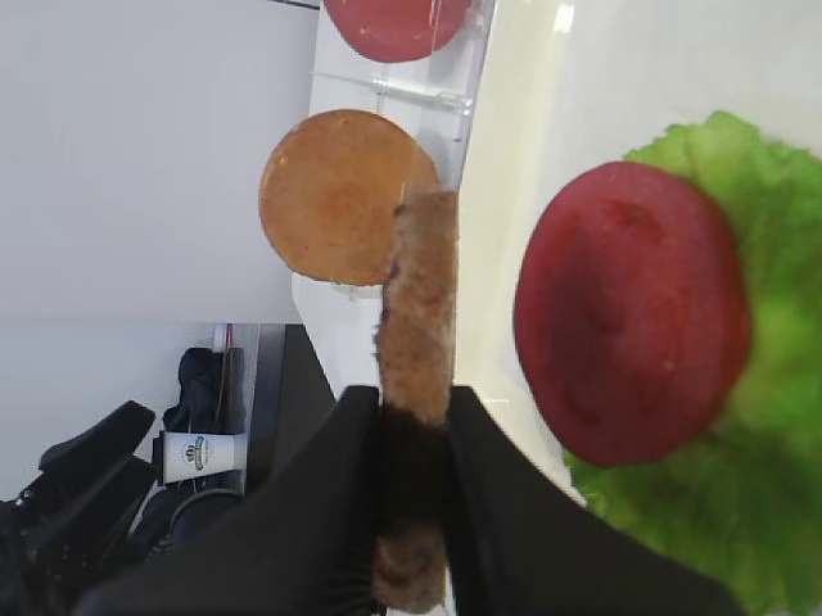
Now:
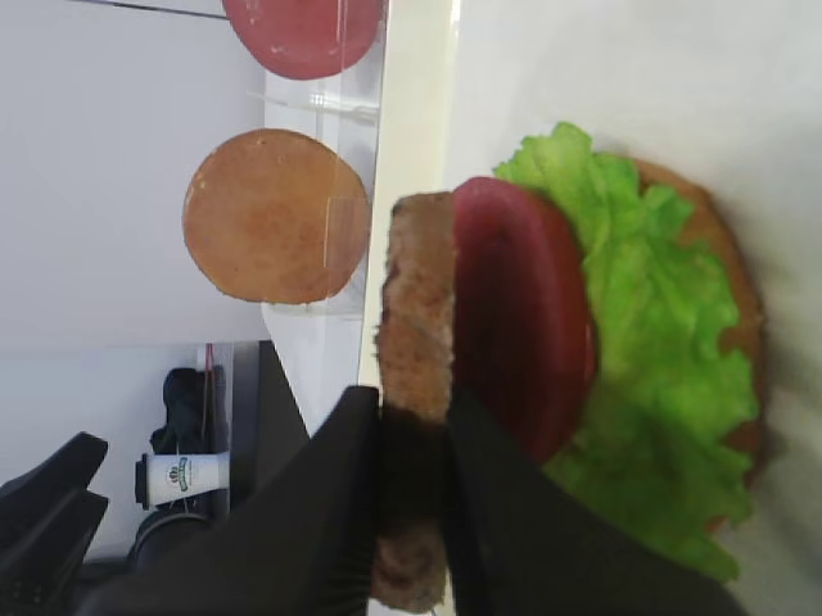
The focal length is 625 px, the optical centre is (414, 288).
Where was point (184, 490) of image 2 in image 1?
[199, 469]
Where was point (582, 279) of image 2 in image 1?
[737, 267]
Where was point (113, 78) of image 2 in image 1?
[165, 54]
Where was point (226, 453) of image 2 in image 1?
[244, 434]
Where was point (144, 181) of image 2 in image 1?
[187, 158]
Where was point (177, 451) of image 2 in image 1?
[190, 430]
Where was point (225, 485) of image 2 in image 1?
[240, 467]
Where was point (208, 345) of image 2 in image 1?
[229, 326]
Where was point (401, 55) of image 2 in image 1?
[504, 42]
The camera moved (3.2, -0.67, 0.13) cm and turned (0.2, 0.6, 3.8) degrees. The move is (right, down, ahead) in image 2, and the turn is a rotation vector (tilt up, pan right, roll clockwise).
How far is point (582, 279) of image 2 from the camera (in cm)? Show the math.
In image 1: (737, 267)
Lens distortion: small
Corrected for the turn = (737, 267) rotated by (-0.2, -0.6, -3.8) degrees = (727, 248)
Shift in x = 727 - 582 = 145 px
Pixels from centre = 727 - 414 = 313 px
Depth = (focal length * move right - pixels from centre * move ahead) / shift = (625 * 3.2 - 313 * 0.13) / 145 = (2000 - 40.69) / 145 = 1959.31 / 145 = 13.5 cm
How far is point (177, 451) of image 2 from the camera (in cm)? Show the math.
In image 1: (190, 430)
Lens distortion: small
Corrected for the turn = (190, 430) rotated by (-0.2, -0.6, -3.8) degrees = (192, 448)
Shift in x = 192 - 177 = 15 px
Pixels from centre = 192 - 414 = -222 px
Depth = (focal length * move right - pixels from centre * move ahead) / shift = (625 * 3.2 - (-222) * 0.13) / 15 = (2000 - (-28.86)) / 15 = 2028.86 / 15 = 135.3 cm
